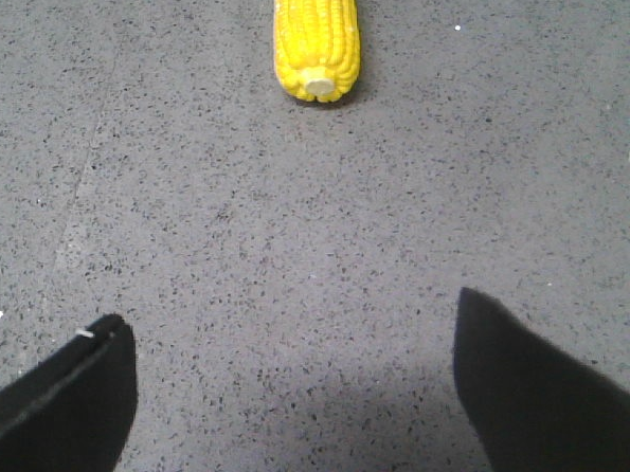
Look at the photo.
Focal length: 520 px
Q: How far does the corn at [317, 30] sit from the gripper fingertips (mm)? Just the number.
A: 222
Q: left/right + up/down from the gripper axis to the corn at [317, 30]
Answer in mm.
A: 12 to the right and 60 up
